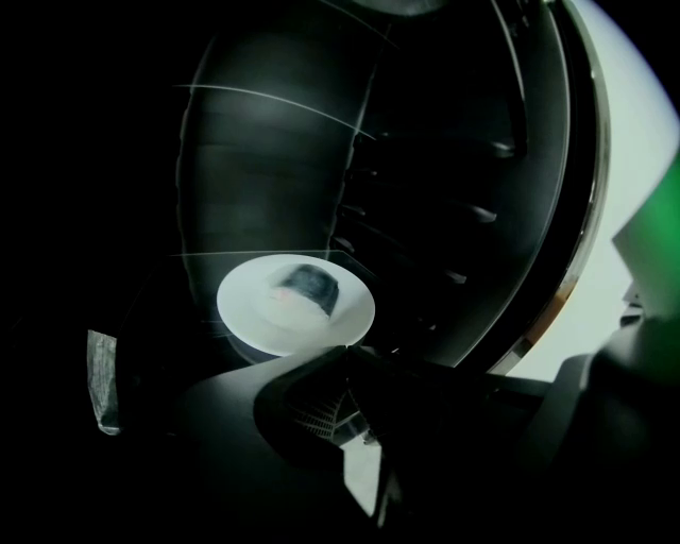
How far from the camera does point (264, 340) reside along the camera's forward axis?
107mm

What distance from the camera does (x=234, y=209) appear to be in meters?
0.206

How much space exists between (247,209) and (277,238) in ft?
0.233

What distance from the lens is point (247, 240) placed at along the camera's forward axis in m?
0.239

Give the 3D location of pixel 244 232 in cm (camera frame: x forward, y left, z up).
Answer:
(23.1, 15.8, 6.3)

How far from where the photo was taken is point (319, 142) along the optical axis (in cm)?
21.6

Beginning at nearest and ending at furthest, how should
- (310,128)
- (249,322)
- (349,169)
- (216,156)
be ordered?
(249,322)
(216,156)
(310,128)
(349,169)

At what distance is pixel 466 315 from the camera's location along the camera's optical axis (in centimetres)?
14.4

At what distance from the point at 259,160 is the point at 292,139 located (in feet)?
0.193

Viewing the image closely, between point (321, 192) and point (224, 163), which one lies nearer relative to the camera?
point (224, 163)

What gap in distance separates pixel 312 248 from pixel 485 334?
0.303m

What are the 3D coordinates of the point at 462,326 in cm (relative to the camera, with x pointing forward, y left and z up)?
(14.8, -13.2, -6.1)

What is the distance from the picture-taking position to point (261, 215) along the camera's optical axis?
0.232 m

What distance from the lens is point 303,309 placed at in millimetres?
131

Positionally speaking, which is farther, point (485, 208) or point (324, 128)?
point (324, 128)

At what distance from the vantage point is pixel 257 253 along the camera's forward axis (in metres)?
0.256

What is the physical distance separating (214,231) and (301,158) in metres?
0.176
